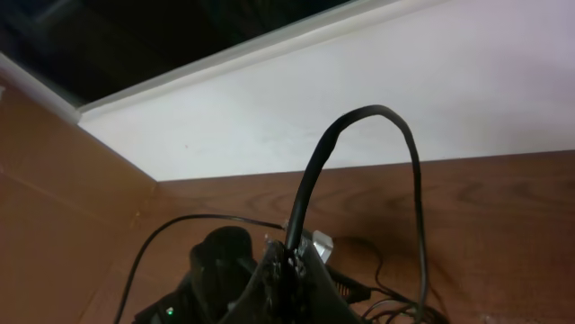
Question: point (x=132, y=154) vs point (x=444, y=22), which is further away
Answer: point (x=132, y=154)

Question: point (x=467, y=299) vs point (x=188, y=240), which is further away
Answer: point (x=188, y=240)

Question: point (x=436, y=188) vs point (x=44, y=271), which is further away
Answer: point (x=44, y=271)

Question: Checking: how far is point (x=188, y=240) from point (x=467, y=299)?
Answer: 71.8 centimeters

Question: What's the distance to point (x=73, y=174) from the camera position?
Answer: 94.2 centimeters

